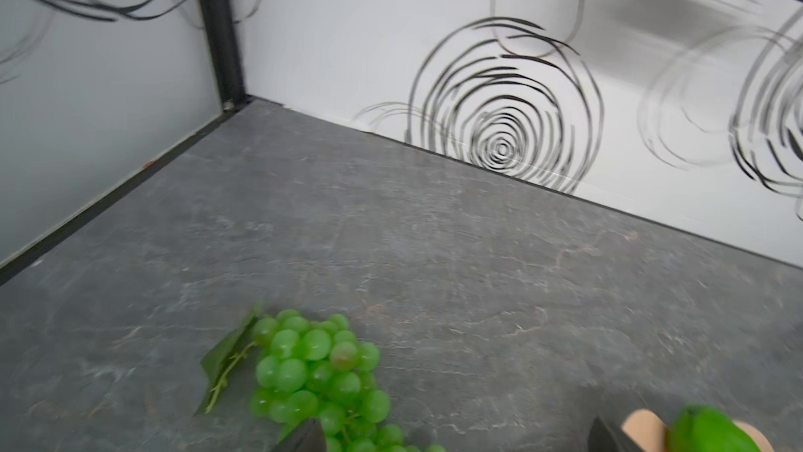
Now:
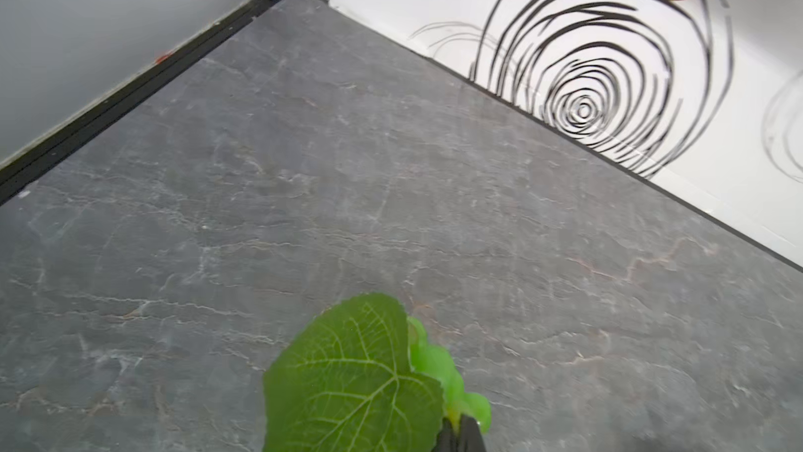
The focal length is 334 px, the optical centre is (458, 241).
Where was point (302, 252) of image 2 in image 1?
[268, 278]
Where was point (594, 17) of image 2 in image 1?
[489, 79]
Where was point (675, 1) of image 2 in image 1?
[542, 57]
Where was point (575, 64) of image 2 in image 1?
[485, 115]
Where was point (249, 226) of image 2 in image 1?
[222, 264]
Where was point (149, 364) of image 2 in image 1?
[139, 373]
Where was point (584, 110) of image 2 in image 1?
[502, 149]
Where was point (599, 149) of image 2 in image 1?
[523, 177]
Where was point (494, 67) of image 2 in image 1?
[423, 130]
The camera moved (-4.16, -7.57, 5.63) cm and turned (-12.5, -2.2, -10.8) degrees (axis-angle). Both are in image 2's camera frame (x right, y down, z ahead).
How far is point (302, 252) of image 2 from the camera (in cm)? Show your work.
Match in image 1: (268, 278)
Lens distortion: small
With the camera's turn undone = (268, 278) rotated by (12.5, 2.2, 10.8) degrees = (286, 170)
Disparity in y = 170 - 252 = -82 px
Pixels from centre = 170 - 241 = -71 px
Depth = (focal length · move down - pixels from centre · move ahead) / disparity = (334 · (-7.57) - (-71) · 5.63) / (-82) = (-2528.38 - (-399.73)) / (-82) = -2128.65 / (-82) = 26.0 cm
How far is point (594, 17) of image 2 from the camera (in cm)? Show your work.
Match in image 1: (489, 79)
Lens distortion: small, but non-square pixels can throw off triangulation
Depth by eye ≈ 38.8 cm
